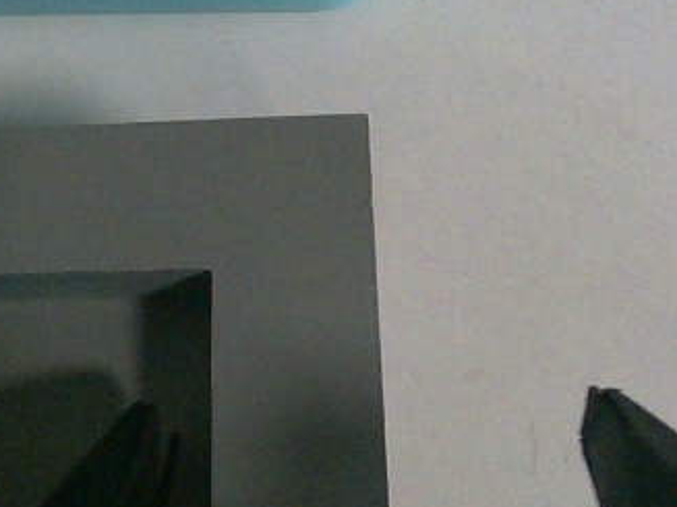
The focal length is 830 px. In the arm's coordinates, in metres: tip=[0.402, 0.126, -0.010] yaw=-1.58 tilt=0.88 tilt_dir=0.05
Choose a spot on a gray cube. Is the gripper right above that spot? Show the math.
Gray cube: at (290, 203)
Where the gripper would land: (334, 418)
Offset right in the picture: about -0.005 m
Offset up in the picture: about 0.024 m
Picture right, in the arm's axes = (cos(yaw), sin(yaw)) = (cos(-1.58), sin(-1.58)) = (-0.009, -1.000)
Picture up, in the arm's axes = (-sin(yaw), cos(yaw)) = (1.000, -0.009)
Move = offset right * picture right + offset up * picture up = -0.005 * (-0.009, -1.000) + 0.024 * (1.000, -0.009) = (0.024, 0.005) m
New position = tip + move = (0.402, 0.126) + (0.024, 0.005) = (0.426, 0.131) m
Length of the move = sqrt(0.024^2 + 0.005^2) = 0.025 m
Lined up (within 0.02 m)? 0.025 >= 0.02, so no
